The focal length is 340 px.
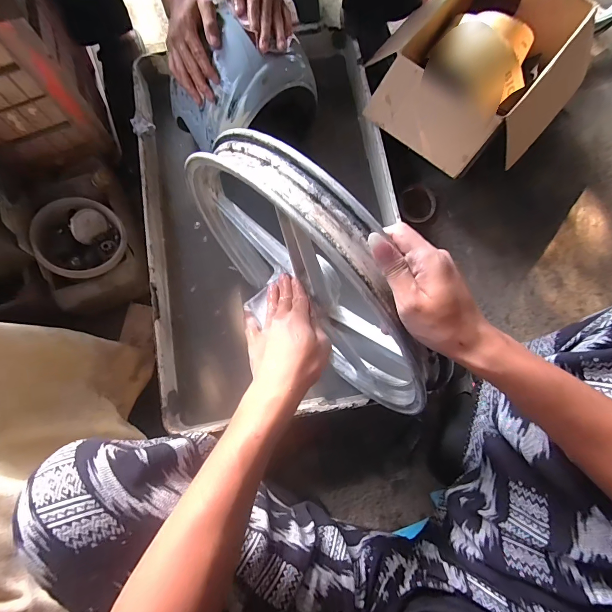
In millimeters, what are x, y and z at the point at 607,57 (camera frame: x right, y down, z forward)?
(749, -617, 853)

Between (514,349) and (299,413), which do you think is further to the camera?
(299,413)

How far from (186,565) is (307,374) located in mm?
175

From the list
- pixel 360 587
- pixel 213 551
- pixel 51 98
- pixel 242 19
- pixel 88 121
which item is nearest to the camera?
pixel 213 551

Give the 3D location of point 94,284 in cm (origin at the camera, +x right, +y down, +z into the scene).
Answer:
(-40.6, -4.1, 65.9)

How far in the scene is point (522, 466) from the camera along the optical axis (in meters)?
0.371

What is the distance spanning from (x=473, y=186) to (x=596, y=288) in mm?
342

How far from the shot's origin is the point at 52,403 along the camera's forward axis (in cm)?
49.7

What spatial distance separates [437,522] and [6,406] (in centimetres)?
59.5

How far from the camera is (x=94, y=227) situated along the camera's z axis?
0.658 metres

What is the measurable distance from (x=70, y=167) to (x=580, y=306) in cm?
114.5

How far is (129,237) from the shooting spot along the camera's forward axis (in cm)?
67.6

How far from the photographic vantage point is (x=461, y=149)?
632 mm

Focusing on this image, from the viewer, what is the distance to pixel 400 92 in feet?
2.108

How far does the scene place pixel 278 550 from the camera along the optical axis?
373mm

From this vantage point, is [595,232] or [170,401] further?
[595,232]

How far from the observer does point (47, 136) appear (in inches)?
27.44

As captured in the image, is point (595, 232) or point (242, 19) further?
point (595, 232)

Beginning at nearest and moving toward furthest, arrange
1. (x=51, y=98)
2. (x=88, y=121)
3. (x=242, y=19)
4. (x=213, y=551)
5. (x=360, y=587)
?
(x=213, y=551)
(x=360, y=587)
(x=242, y=19)
(x=51, y=98)
(x=88, y=121)

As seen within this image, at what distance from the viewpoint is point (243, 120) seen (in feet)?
1.893

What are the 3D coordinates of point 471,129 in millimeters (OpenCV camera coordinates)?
(299, -318, 620)

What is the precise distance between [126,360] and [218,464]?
17.74 inches

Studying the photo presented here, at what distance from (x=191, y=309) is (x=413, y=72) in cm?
60.5
